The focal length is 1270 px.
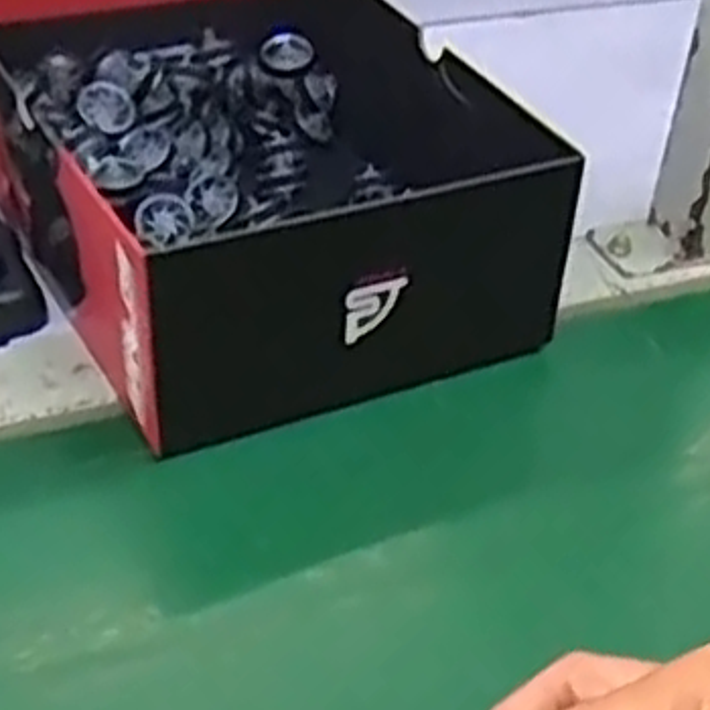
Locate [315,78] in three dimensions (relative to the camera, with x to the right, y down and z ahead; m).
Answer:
(-0.019, -0.140, 0.679)

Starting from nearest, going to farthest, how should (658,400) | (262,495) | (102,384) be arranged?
(102,384), (262,495), (658,400)

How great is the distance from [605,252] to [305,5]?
0.652ft

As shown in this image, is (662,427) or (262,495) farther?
(662,427)

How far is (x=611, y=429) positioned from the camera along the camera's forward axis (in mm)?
672

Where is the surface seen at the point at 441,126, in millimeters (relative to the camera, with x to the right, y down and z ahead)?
(39, -100, 582)

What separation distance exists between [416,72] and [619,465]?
9.40 inches

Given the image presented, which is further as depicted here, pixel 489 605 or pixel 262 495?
pixel 489 605

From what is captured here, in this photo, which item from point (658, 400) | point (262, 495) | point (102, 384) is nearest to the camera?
point (102, 384)

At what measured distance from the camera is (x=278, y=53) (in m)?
0.665

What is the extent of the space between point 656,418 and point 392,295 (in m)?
0.245

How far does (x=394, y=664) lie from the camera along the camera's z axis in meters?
0.689

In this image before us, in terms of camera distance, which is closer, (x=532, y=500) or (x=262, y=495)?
(x=262, y=495)

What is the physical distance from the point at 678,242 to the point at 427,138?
0.434 ft

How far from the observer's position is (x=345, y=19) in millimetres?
647

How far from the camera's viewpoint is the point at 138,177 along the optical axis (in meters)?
0.605

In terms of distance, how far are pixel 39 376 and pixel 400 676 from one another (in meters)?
0.284

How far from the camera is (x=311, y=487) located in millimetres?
600

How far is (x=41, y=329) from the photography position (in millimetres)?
549

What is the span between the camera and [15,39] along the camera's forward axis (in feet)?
2.009

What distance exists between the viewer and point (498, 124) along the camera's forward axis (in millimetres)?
554

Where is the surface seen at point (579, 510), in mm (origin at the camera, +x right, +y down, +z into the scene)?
(124, 85, 691)

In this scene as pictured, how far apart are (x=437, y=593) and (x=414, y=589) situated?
0.015m
